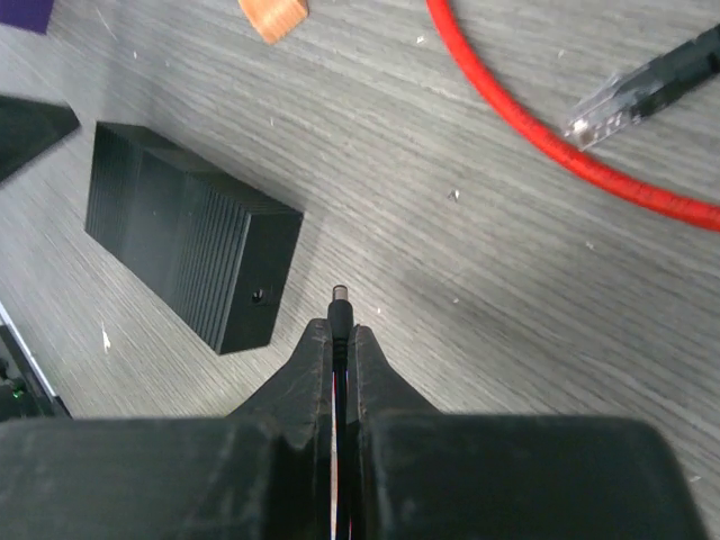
the black barrel plug at (340, 298) depth - 15 centimetres.
distance from camera to the small round port at (259, 296) - 21 centimetres.
range to point (668, 195) - 12 centimetres.
